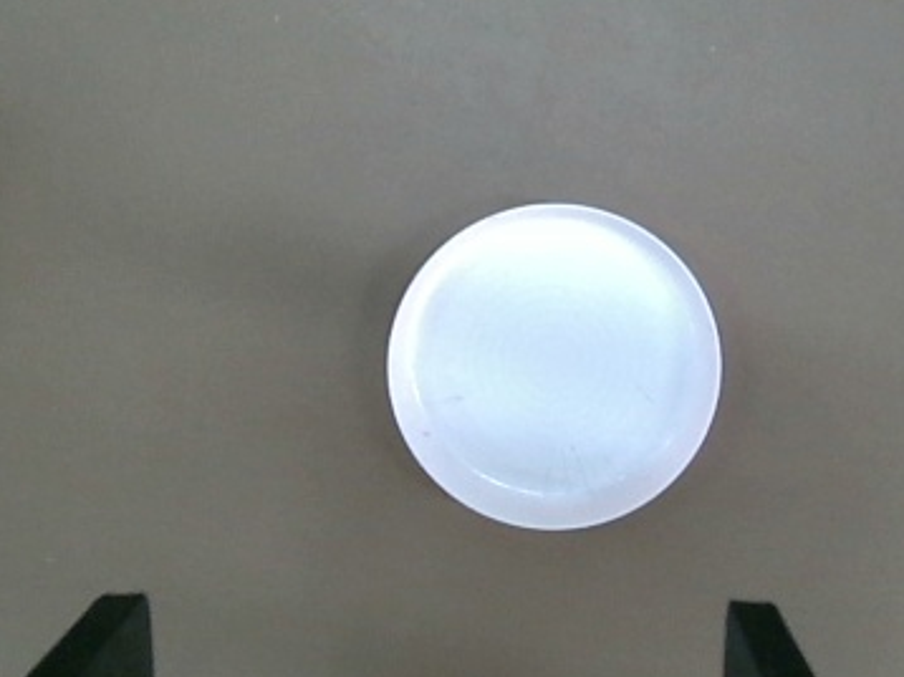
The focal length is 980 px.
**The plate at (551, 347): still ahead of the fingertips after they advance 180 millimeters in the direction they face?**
yes

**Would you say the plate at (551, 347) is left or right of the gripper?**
right

